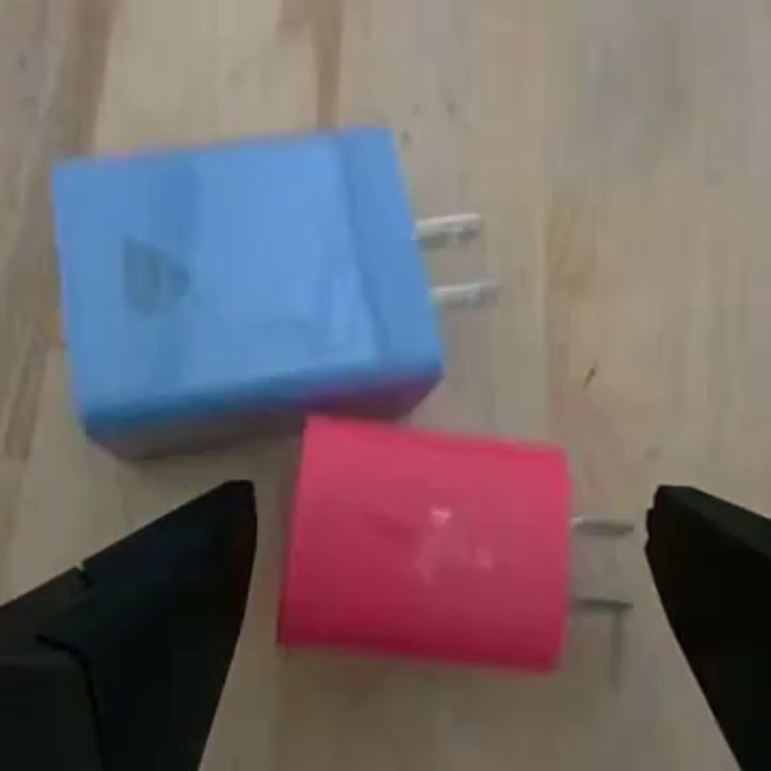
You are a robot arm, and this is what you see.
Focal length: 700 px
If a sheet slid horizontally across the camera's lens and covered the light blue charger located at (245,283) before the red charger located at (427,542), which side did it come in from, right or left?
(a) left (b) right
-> a
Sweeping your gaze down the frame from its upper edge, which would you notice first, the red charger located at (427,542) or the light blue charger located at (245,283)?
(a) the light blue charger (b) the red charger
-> a
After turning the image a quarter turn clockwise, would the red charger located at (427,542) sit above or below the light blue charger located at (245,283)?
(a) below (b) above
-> a
